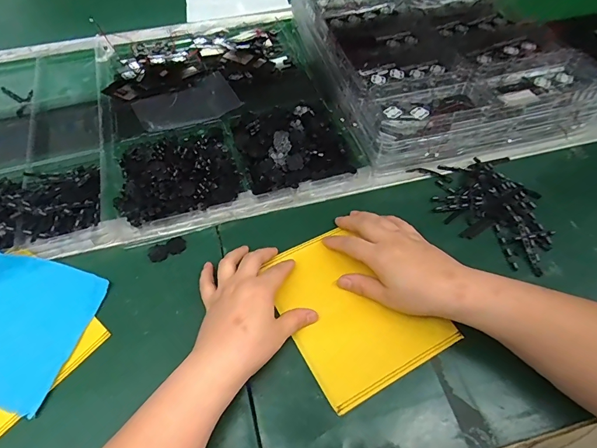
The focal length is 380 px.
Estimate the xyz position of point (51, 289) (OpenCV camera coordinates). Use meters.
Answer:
(-0.278, 0.073, 0.412)

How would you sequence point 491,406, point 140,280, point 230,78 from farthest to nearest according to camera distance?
point 230,78 > point 140,280 > point 491,406

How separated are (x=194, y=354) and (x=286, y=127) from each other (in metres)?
0.320

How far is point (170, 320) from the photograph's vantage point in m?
0.405

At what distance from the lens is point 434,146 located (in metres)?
0.500

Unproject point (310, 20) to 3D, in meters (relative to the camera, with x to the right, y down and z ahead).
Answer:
(0.019, -0.347, 0.635)

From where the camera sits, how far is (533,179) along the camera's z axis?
512mm

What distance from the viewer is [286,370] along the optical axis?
375 mm

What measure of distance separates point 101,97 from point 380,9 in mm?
502

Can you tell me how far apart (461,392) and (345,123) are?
36.5cm

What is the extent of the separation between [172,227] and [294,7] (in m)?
0.506

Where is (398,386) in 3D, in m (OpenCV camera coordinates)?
(0.094, 0.155, 0.372)

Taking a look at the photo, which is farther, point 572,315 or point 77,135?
point 77,135

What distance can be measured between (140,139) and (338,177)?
0.951 feet

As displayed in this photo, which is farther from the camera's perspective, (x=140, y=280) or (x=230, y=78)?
(x=230, y=78)

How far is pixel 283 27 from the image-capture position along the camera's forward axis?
0.709 metres

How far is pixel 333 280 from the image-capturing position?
16.97 inches

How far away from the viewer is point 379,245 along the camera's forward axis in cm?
40.2

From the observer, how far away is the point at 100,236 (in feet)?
1.473

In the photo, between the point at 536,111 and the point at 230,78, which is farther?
the point at 230,78

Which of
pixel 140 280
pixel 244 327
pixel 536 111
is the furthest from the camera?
pixel 536 111

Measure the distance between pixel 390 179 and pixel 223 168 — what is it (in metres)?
0.225

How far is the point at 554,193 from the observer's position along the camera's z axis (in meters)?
0.517
